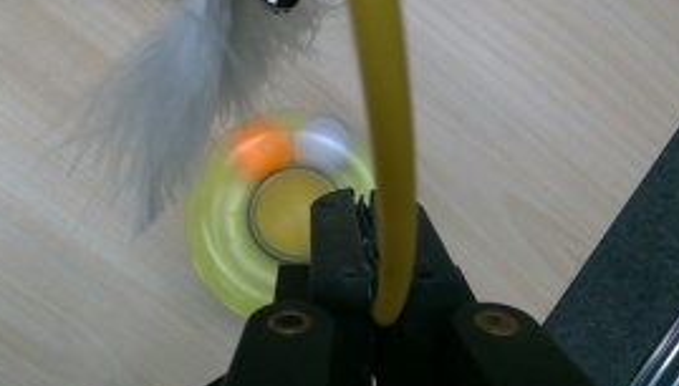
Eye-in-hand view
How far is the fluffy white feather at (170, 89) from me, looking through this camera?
263 mm

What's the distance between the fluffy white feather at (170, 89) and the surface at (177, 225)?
67 mm

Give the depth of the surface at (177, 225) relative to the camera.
267 mm

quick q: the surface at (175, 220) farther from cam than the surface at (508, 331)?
Yes

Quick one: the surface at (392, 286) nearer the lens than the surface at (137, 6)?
Yes

